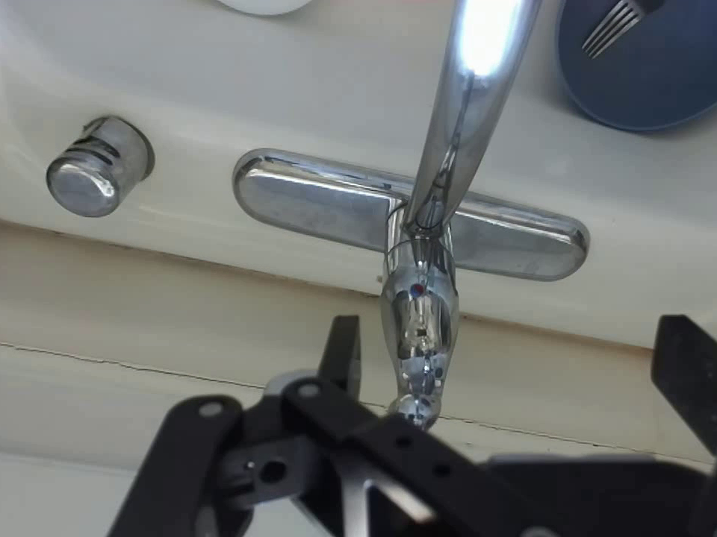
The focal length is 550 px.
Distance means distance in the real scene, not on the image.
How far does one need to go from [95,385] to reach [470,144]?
11.07 inches

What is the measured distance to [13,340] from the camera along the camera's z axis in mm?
376

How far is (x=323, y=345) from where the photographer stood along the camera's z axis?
412 millimetres

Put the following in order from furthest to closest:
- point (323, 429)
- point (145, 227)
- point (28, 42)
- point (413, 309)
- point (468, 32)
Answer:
point (145, 227) → point (28, 42) → point (413, 309) → point (468, 32) → point (323, 429)

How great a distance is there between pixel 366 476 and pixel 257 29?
39.1cm

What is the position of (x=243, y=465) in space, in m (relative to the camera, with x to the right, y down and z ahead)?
(-0.023, 0.039, 0.111)

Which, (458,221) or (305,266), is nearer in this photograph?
(458,221)

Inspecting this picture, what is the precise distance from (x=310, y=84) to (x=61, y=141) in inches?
6.49

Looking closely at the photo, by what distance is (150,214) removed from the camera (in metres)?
0.405

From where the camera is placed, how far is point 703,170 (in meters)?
0.372

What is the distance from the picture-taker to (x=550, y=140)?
1.425ft

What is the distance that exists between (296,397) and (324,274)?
0.312m

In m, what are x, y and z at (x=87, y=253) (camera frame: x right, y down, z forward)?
(-0.202, -0.011, 0.430)

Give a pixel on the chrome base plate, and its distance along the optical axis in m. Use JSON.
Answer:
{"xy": [323, 203], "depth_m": 0.382}

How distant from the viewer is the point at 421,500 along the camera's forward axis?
79 millimetres

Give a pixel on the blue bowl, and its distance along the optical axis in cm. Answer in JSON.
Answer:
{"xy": [678, 74], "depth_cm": 46.7}

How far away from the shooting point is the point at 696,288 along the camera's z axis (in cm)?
39.9

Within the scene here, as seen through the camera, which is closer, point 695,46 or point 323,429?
point 323,429

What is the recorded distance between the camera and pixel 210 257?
42.5 cm

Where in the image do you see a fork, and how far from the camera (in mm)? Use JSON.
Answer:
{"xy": [612, 30], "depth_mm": 465}
